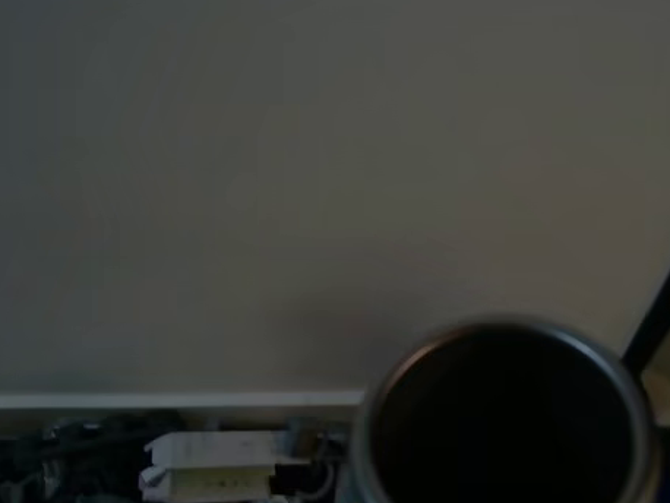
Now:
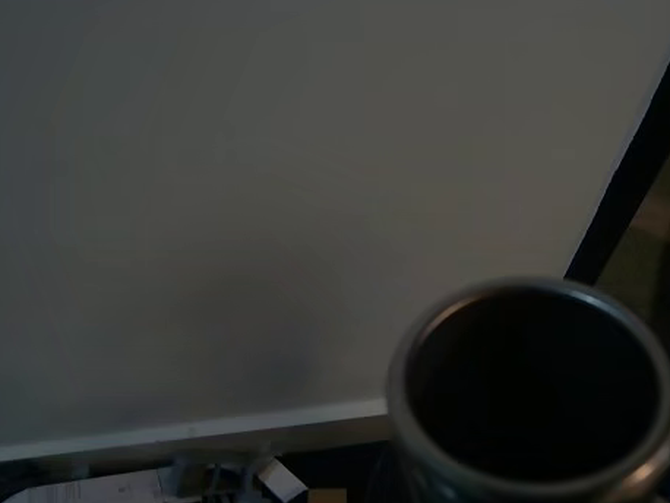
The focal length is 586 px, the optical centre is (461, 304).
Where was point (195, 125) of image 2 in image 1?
[352, 118]
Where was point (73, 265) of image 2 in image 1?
[237, 235]
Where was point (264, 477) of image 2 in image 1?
hidden
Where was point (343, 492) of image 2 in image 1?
hidden
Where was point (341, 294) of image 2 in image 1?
[456, 280]
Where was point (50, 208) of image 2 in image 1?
[227, 184]
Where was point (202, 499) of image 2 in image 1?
[311, 462]
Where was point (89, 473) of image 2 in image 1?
[219, 426]
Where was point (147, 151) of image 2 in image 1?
[310, 139]
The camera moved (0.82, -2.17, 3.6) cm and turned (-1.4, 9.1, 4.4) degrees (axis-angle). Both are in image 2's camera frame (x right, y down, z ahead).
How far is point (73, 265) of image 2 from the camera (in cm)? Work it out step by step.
Match in image 1: (237, 235)
Lens distortion: too large to triangulate
Depth by eye ≈ 37.1 cm
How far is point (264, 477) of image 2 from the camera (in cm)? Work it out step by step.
Match in image 1: hidden, so can't triangulate
Depth by eye ≈ 62.6 cm
